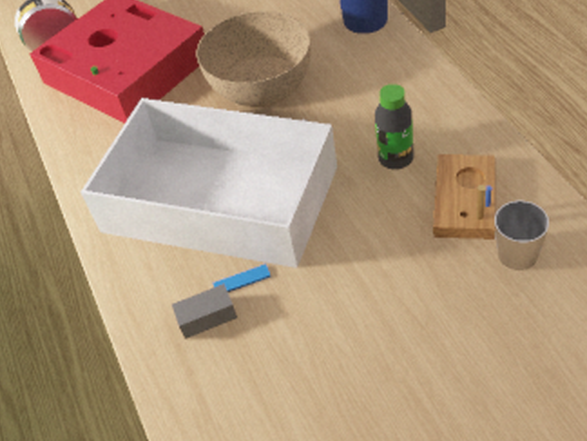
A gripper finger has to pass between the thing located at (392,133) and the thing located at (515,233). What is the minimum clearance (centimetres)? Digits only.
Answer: 15.8
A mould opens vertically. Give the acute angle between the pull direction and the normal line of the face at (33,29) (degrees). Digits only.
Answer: 89
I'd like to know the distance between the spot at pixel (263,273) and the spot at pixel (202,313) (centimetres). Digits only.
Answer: 8.9
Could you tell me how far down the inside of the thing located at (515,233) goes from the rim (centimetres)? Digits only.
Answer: 5.6
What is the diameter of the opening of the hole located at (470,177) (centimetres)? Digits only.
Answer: 3.5
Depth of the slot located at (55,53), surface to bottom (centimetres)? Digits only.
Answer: 0.8
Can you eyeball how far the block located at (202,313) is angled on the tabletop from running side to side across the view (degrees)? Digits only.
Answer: 21
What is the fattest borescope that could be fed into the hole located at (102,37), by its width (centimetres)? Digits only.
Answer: 4.2
